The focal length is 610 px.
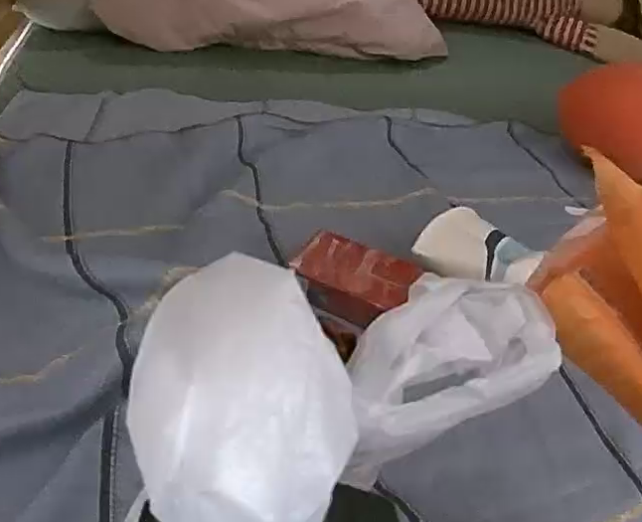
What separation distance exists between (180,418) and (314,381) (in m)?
0.022

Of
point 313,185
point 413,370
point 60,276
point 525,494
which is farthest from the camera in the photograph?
point 313,185

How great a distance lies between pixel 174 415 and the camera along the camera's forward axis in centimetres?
8.7

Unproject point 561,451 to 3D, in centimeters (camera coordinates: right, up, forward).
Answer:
(14.5, -11.1, 33.3)

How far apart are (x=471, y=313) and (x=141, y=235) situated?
328 millimetres

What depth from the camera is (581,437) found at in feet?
1.131

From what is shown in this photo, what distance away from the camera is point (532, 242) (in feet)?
1.641

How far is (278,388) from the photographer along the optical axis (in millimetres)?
90

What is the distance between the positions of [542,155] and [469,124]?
0.289ft

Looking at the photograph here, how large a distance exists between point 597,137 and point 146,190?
460 mm

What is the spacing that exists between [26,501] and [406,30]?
2.448 feet

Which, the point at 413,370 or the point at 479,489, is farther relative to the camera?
the point at 479,489

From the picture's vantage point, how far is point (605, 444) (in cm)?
34.1

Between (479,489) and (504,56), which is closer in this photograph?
(479,489)

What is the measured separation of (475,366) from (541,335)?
18 mm

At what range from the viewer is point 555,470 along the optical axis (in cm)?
32.2

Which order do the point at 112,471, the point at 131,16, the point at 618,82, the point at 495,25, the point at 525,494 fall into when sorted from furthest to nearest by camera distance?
1. the point at 495,25
2. the point at 131,16
3. the point at 618,82
4. the point at 525,494
5. the point at 112,471

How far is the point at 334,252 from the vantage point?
41.2 centimetres

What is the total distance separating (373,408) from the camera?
5.20 inches

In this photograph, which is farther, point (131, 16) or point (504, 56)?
point (504, 56)

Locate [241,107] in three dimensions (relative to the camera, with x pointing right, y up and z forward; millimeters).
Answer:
(-78, 156, 604)

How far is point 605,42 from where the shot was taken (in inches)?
40.38

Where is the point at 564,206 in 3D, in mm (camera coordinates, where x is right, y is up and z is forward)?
(238, 55, 562)
